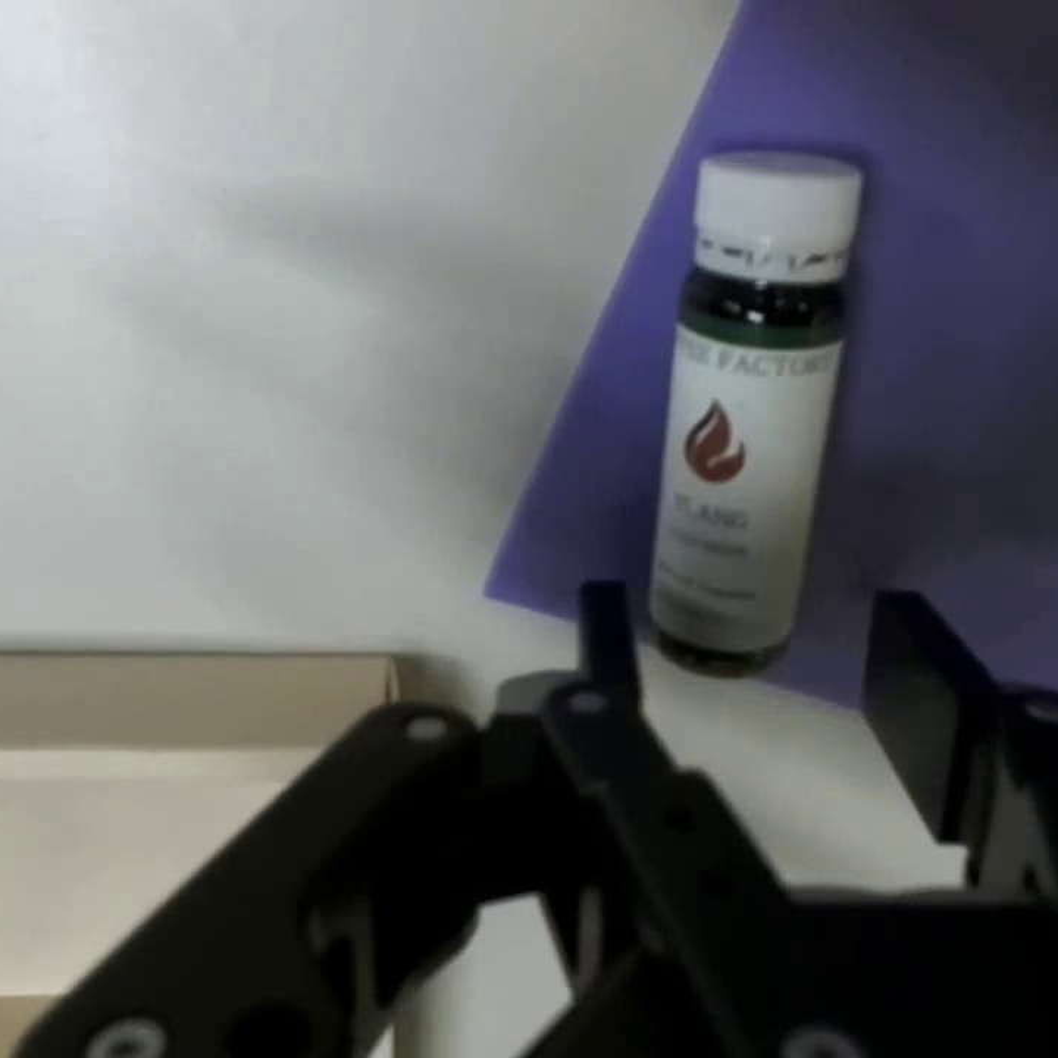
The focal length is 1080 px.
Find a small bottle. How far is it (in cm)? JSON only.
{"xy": [781, 200], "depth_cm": 14.6}
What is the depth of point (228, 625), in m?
0.19
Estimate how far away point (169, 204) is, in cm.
15.2
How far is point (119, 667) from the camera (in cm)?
18.4
